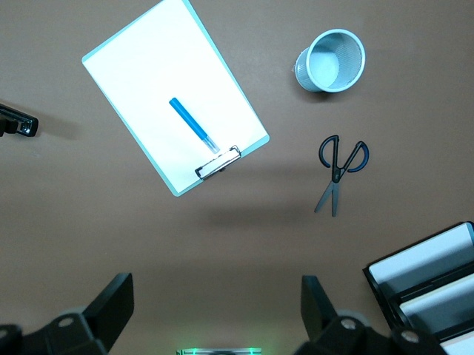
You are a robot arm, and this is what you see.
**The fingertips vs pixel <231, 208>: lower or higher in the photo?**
The fingertips are lower in the photo.

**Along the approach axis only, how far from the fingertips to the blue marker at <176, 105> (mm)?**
Something like 382 mm.

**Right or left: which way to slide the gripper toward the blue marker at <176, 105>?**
Left, as far as I can tell.

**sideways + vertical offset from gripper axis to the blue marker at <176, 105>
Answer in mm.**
Go 100 mm to the left and 151 mm up.

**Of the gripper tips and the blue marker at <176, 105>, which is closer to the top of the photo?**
The blue marker at <176, 105> is nearer the top of the photo than the gripper tips.

